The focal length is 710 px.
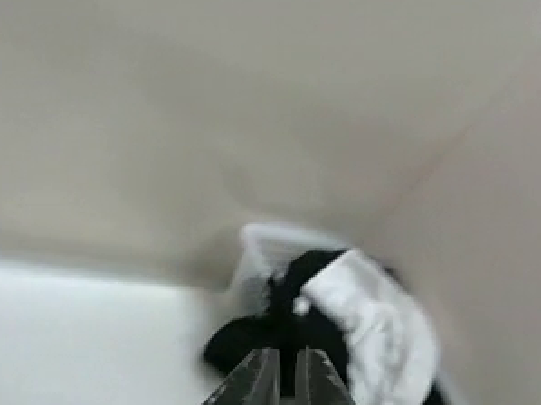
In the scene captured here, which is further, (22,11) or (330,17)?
(330,17)

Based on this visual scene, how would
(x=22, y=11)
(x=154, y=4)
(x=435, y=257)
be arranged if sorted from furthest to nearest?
(x=435, y=257), (x=154, y=4), (x=22, y=11)

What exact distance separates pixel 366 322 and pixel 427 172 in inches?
9.33

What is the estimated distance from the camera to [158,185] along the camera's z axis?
79.2 cm

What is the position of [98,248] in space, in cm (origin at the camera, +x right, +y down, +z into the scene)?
(-19.8, 5.5, 82.5)

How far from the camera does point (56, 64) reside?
62.9 centimetres

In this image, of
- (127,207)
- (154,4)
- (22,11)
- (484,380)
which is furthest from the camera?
(484,380)

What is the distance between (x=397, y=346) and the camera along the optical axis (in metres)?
0.897

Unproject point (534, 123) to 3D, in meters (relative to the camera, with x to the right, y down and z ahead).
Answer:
(0.333, -0.098, 0.888)

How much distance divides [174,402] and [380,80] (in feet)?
1.395

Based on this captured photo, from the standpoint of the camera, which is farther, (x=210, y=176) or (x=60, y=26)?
(x=210, y=176)

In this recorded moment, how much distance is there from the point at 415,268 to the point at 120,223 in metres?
0.423

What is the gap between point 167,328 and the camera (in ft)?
2.709

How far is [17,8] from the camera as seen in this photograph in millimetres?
579

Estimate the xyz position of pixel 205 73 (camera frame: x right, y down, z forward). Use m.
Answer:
(-0.062, -0.122, 0.703)

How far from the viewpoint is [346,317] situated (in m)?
0.906

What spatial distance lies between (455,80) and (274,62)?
0.861ft

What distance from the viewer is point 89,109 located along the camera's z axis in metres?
0.677

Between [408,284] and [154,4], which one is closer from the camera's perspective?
[154,4]

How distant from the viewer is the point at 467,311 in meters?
0.919

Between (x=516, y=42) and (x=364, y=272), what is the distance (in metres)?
0.350

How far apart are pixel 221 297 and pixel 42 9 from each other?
45.6 cm

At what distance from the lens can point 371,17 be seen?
0.739 meters
